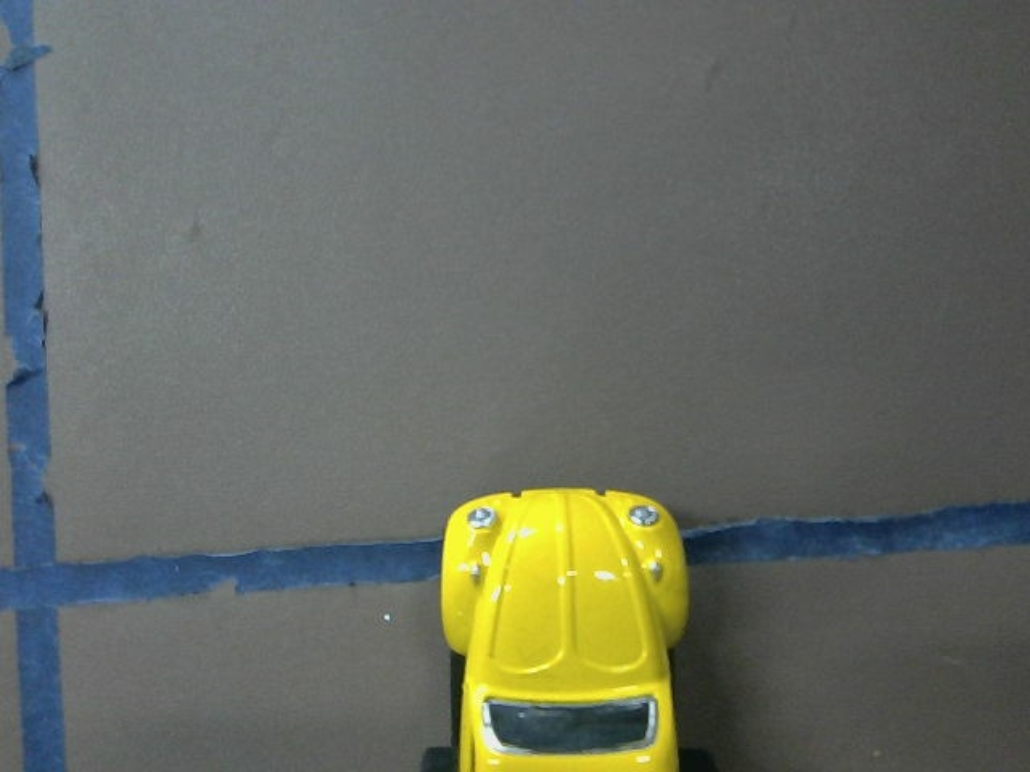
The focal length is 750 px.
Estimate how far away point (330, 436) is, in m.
0.170
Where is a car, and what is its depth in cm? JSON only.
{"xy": [564, 579], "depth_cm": 13.4}
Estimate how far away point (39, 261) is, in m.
0.175
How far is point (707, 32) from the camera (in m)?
0.171
